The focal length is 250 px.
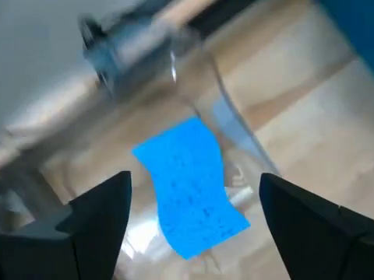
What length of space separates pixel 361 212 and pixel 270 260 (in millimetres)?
92

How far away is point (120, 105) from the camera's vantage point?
0.230 metres

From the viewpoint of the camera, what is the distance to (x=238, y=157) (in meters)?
0.231

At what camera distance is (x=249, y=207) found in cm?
22.8

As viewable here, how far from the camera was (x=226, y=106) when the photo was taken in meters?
0.232

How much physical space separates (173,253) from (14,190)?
15.2cm

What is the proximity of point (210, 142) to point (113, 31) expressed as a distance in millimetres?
123

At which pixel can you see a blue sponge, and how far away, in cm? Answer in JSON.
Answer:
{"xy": [192, 190], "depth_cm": 20.9}

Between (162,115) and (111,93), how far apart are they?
0.049 meters

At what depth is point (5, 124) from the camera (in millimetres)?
232

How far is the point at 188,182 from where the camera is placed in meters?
0.209

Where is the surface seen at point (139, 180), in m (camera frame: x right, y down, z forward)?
(-0.043, 0.037, 0.230)

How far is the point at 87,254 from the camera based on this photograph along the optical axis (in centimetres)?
6.3

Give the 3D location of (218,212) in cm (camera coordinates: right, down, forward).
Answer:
(2.6, 6.0, 21.0)

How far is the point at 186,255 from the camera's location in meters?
0.209
